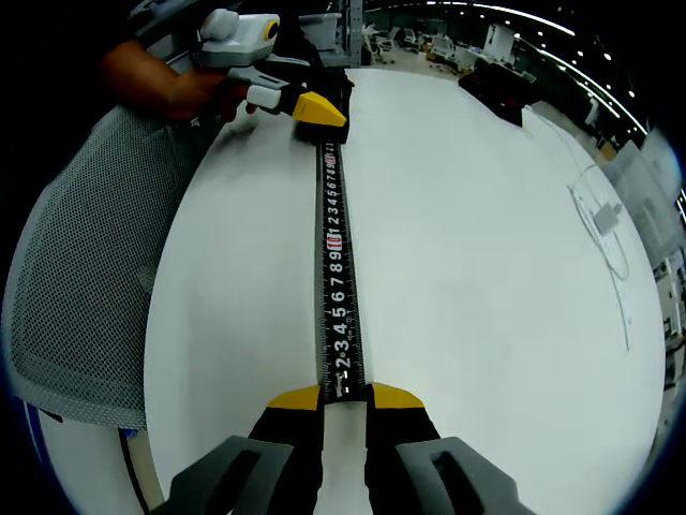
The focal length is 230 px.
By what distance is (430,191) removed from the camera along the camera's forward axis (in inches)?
7.30

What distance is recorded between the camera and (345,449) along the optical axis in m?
0.109

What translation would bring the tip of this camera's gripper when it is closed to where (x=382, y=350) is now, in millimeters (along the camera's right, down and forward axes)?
(18, -13, 9)

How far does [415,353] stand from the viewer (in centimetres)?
13.3

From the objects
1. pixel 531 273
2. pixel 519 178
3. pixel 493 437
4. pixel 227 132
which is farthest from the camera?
pixel 227 132

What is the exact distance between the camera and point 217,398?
120 mm

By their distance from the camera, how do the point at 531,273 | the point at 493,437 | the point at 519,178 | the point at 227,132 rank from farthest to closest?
the point at 227,132 → the point at 519,178 → the point at 531,273 → the point at 493,437

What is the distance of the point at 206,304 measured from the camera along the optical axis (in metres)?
0.148

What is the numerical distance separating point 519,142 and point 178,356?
1.639 feet

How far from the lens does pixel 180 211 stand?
18.8 centimetres

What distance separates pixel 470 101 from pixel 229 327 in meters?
0.496

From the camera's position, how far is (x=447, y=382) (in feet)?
0.405

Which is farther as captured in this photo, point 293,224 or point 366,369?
point 293,224

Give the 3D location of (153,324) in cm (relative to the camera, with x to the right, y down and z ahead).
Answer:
(-16.6, 4.5, 14.0)

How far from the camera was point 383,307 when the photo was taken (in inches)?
5.72

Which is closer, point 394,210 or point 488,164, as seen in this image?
point 394,210

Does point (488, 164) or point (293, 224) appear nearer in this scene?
point (293, 224)

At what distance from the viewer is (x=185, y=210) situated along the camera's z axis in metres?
0.188

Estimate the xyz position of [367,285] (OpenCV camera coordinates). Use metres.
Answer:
(0.014, 0.009, 0.151)

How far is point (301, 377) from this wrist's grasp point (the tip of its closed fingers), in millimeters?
32

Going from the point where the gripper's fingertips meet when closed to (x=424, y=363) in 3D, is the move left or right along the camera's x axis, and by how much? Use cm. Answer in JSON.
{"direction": "right", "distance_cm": 4.6}

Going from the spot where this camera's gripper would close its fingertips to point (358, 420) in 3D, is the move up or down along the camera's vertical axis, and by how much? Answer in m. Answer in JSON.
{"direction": "down", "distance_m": 0.027}

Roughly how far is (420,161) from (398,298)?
5.78 inches

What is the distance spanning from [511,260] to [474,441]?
0.146m

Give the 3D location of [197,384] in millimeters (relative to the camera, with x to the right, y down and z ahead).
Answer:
(-107, 81, 123)

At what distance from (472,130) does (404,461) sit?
1.161ft

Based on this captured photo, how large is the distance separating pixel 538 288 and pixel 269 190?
25.7 cm
